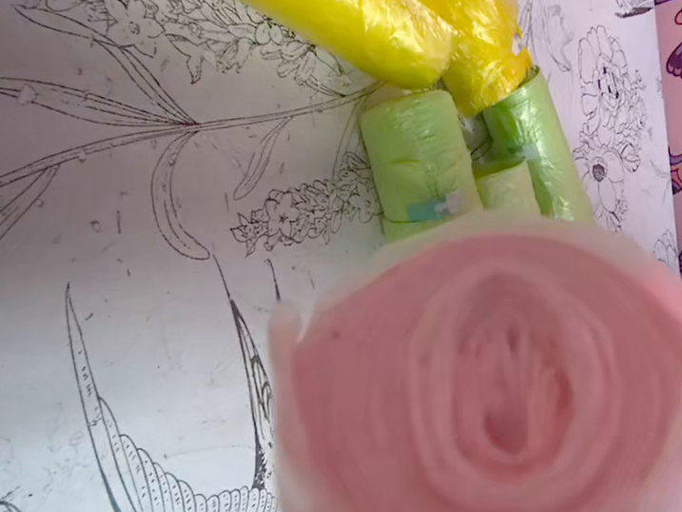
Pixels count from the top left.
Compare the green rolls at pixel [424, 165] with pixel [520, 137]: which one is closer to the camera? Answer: The green rolls at pixel [424, 165].
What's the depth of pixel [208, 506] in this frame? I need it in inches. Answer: 11.4 inches.
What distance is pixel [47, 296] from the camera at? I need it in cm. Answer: 25.4 centimeters.
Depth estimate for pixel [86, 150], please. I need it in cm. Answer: 26.0 centimeters.
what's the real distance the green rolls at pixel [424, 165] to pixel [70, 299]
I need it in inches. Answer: 5.9 inches.
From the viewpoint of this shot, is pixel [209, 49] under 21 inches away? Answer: Yep.
